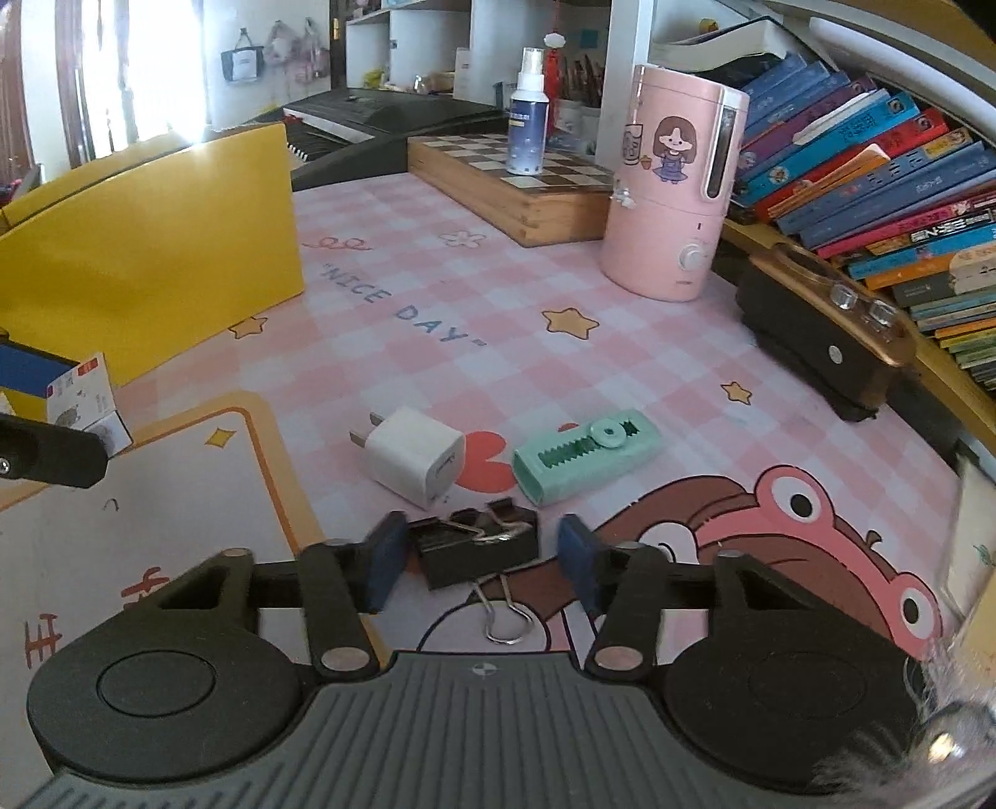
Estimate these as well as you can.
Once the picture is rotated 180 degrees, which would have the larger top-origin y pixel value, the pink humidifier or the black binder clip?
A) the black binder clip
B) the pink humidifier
B
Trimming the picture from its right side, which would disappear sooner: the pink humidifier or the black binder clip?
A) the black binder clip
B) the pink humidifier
B
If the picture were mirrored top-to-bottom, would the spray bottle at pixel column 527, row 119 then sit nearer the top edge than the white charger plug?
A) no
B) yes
A
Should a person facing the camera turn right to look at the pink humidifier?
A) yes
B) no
B
